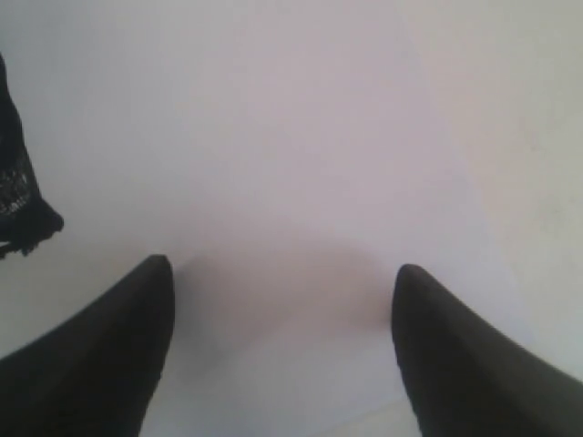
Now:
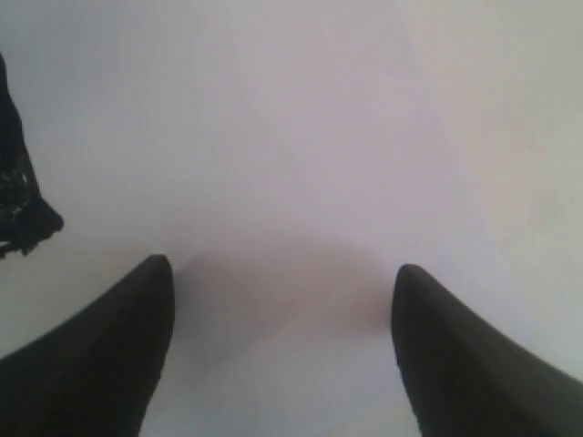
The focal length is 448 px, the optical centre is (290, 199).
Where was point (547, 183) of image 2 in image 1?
[551, 181]
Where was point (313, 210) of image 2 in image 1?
[317, 208]
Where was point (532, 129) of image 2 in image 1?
[536, 127]
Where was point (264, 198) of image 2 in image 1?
[268, 196]
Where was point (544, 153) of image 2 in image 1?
[548, 151]
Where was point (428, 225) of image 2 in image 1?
[432, 223]
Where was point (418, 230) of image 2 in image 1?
[422, 228]
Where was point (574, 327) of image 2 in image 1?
[578, 325]
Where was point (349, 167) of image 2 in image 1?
[353, 164]
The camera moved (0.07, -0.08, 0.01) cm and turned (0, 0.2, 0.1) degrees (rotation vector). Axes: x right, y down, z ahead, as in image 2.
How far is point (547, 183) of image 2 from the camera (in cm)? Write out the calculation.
Same point in image 1: (551, 181)
Lens distortion: small
Corrected for the turn = (551, 181) rotated by (0, -0.2, -0.1) degrees = (549, 181)
Disparity in x = 549 - 547 = 2 px, too small to triangulate
Depth ≈ 13.8 cm
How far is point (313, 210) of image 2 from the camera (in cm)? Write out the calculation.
Same point in image 1: (317, 208)
Lens distortion: small
Corrected for the turn = (317, 208) rotated by (0, -0.2, -0.1) degrees = (315, 208)
Disparity in x = 315 - 313 = 2 px, too small to triangulate
Depth ≈ 13.4 cm
